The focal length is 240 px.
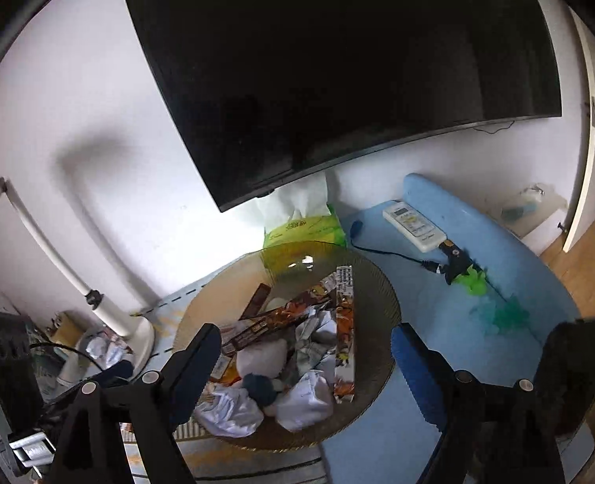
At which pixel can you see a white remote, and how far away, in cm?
(414, 225), 38.0 cm

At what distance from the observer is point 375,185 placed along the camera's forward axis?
1.455 ft

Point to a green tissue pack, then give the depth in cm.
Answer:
(302, 229), 37.7 cm

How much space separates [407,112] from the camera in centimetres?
27.7

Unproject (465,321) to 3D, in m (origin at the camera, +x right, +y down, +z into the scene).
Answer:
(0.208, 0.094, 0.238)

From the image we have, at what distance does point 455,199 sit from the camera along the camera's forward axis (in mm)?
298

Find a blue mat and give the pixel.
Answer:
[479,296]

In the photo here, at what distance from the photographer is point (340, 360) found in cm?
21.4

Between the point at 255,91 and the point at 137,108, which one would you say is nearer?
the point at 255,91

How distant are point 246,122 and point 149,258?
33.2cm

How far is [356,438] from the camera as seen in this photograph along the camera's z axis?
18.4 cm

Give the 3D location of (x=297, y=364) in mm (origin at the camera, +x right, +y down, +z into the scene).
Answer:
(-1, 128, 233)

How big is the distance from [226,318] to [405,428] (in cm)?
27.4

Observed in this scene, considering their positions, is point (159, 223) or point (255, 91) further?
point (159, 223)

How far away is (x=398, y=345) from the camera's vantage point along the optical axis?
0.09m

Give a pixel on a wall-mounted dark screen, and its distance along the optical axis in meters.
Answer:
(341, 79), 0.242 meters

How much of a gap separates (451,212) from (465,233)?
39 mm

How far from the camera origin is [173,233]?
0.41m

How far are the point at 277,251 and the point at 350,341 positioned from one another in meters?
0.18

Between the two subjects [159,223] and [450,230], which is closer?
[450,230]

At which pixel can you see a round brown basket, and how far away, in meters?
[385,292], 0.244 meters

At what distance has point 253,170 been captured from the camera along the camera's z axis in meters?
0.28
